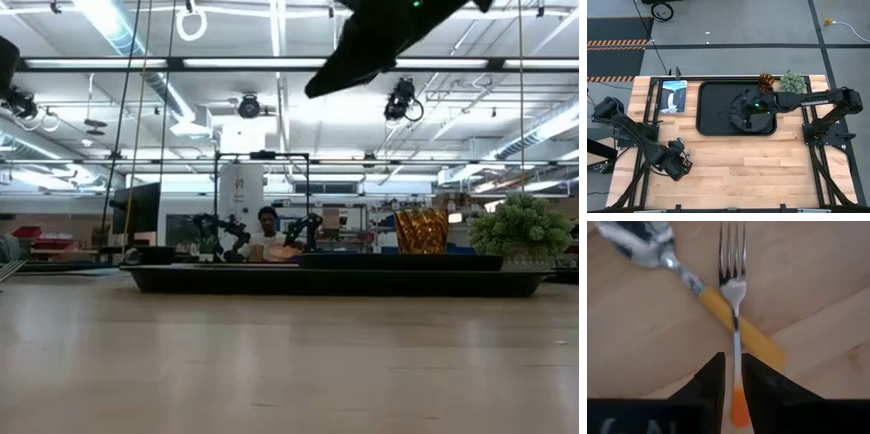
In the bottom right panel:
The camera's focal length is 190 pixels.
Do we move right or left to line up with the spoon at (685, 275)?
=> For the spoon at (685, 275), it's left.
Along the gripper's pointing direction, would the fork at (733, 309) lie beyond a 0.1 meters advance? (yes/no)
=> no
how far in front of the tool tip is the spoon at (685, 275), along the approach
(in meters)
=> Something like 0.063 meters.
